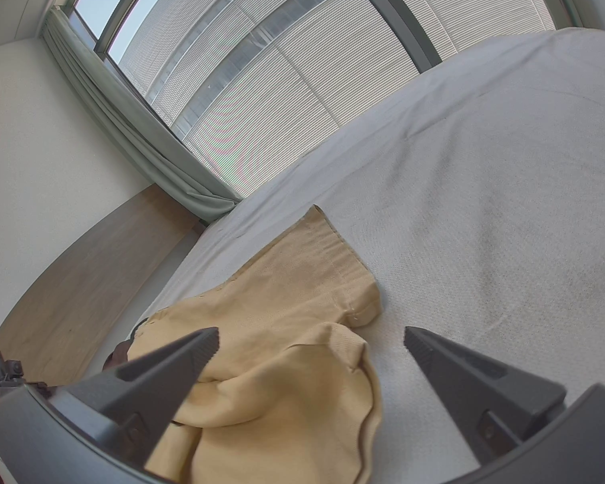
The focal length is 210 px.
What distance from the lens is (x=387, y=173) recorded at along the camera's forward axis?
26.3 cm

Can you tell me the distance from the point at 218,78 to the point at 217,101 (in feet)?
0.452

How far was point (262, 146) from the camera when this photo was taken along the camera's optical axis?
1.140m

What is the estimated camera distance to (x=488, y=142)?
6.07 inches

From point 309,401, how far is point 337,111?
3.785ft

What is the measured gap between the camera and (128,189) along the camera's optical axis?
1.009 metres

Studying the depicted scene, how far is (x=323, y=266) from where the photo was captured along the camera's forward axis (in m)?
0.201

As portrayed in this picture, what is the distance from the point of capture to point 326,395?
0.323 feet

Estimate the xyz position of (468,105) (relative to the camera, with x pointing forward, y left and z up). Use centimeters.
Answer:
(22.6, -26.4, 21.2)

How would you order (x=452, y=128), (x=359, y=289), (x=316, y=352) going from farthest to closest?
(x=452, y=128) → (x=359, y=289) → (x=316, y=352)

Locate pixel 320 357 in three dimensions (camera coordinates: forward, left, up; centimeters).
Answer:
(10.2, -0.9, -6.1)

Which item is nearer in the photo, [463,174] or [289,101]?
[463,174]

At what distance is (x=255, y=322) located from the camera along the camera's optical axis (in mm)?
209

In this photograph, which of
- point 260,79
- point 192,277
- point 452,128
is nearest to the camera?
point 452,128

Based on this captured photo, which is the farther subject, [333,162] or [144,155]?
[144,155]

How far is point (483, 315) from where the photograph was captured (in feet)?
0.275

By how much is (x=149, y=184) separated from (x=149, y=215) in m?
0.252

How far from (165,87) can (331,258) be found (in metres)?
1.543

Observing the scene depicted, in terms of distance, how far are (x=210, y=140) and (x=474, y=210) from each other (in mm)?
1413

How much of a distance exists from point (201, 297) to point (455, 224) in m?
0.380

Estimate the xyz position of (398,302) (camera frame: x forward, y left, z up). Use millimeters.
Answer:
(129, -64, -41)

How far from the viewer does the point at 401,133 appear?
331 millimetres

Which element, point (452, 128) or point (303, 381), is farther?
point (452, 128)
